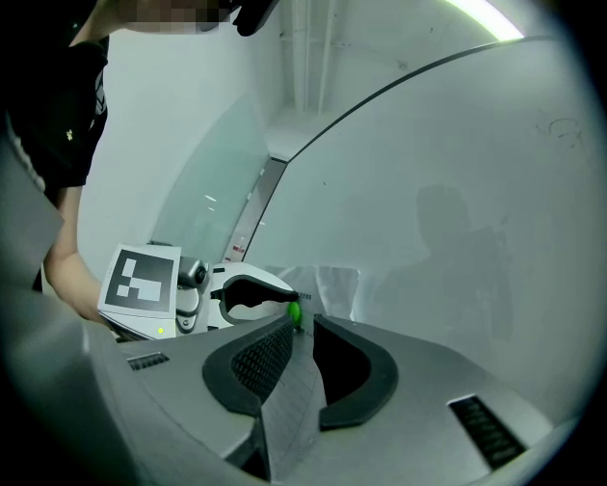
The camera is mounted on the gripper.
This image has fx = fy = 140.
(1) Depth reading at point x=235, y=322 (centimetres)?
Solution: 13 centimeters
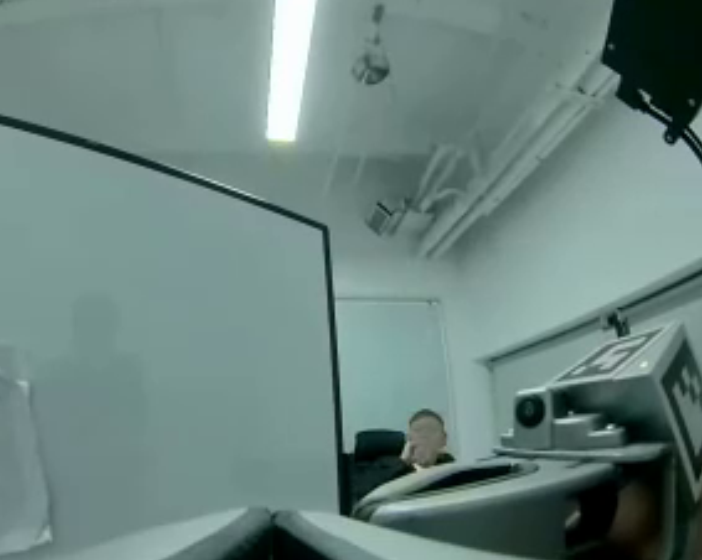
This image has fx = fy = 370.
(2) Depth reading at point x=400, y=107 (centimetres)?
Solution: 286 centimeters
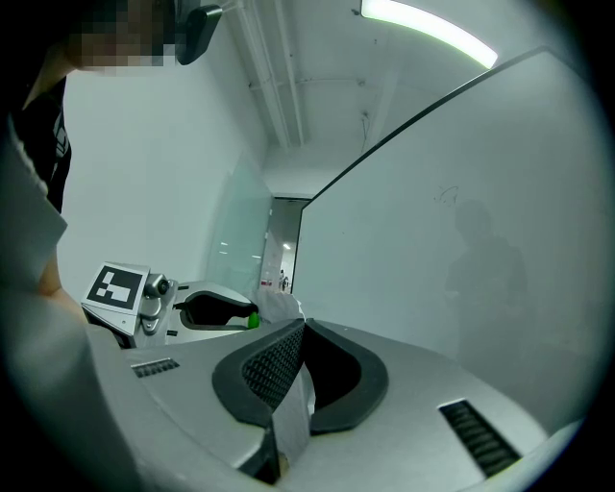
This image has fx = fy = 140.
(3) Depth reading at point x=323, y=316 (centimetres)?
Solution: 47 centimeters
